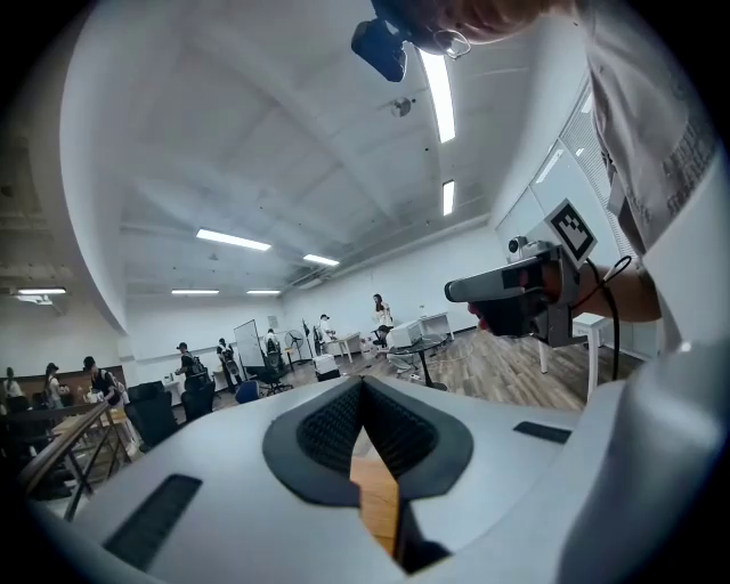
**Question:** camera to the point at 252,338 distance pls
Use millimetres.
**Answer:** around 2873 mm

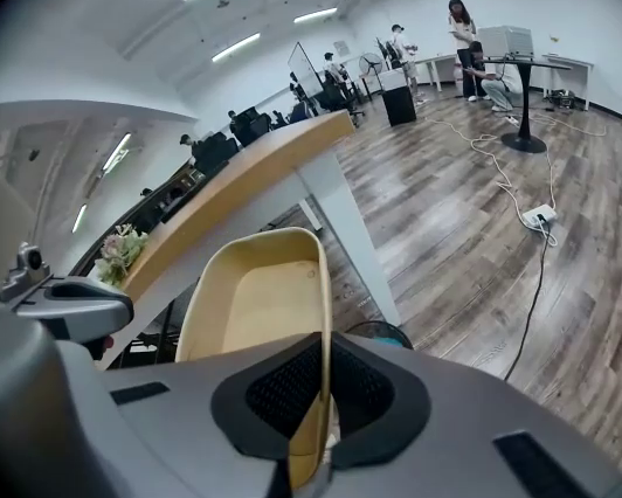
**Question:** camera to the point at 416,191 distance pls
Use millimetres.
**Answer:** around 1099 mm

